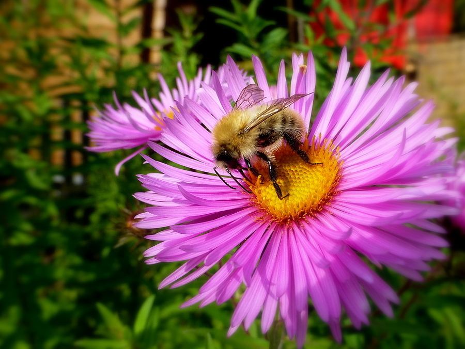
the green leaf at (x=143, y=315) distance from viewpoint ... 86 millimeters
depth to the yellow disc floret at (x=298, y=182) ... 76 millimeters
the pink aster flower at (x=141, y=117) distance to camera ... 92 millimeters
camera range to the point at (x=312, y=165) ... 78 millimeters
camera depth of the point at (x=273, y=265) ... 66 millimeters
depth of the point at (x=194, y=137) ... 77 millimeters
